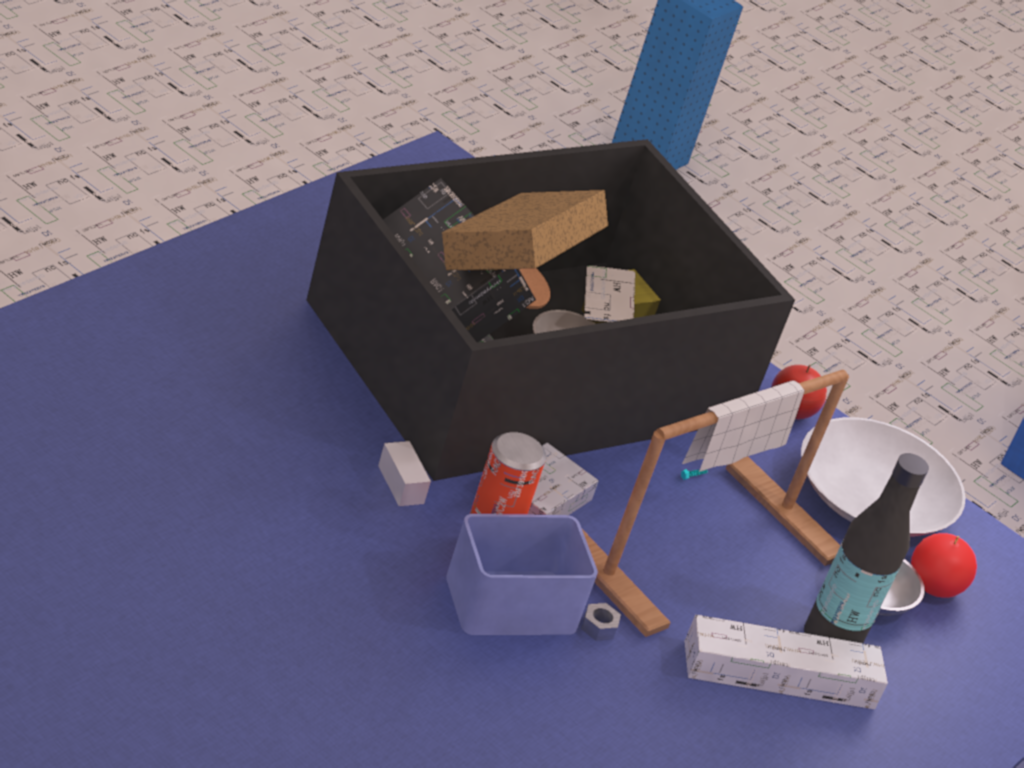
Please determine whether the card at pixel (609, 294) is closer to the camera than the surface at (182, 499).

no

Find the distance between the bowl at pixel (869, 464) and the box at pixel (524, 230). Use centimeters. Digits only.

51

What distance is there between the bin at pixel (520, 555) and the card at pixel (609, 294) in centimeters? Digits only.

43

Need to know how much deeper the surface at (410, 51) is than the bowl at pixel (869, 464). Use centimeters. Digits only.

169

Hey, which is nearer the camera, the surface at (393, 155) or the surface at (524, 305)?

surface at (524, 305)

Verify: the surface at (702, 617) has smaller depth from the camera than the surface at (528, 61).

yes

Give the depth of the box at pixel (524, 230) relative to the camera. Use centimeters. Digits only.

221

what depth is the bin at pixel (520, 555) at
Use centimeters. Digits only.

218

